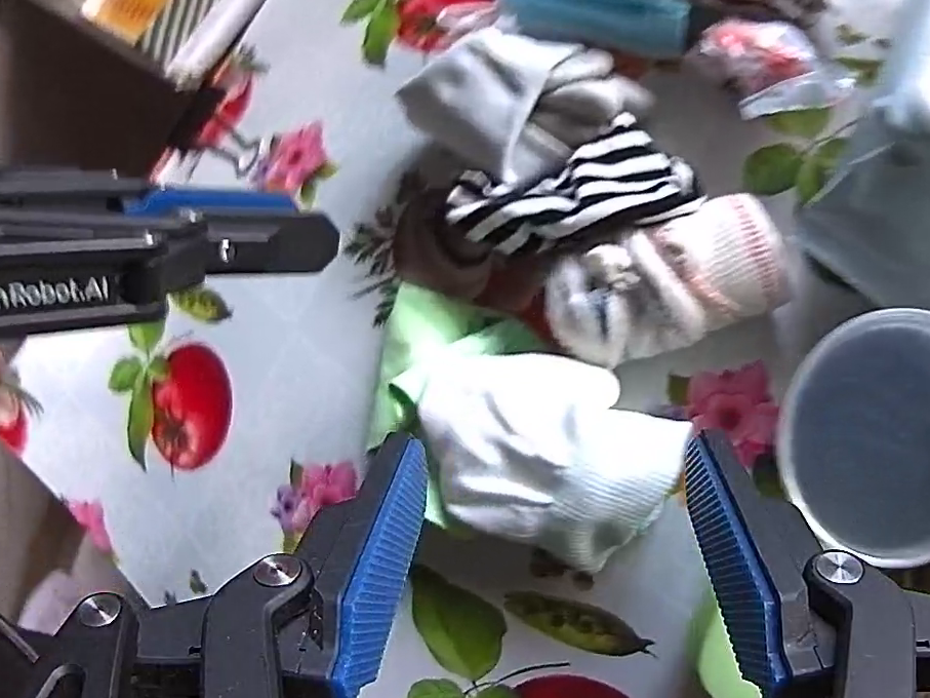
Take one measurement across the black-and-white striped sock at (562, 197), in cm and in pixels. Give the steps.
Physical size: about 8.3 cm
Edges: (464, 235), (673, 156)
Size in pixels = sqrt((673 - 464)^2 + (235 - 156)^2) = 223 px
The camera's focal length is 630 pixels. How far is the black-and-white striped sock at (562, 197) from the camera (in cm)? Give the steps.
Distance from the camera = focal length * physical size / size in pixels = 630 * 8.3 / 223 = 23.4 cm
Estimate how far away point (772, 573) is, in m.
0.076
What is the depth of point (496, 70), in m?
0.234
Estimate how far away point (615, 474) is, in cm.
18.3
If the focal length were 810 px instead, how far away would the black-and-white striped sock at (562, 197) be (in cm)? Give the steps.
Distance from the camera = focal length * physical size / size in pixels = 810 * 8.3 / 223 = 30.1 cm
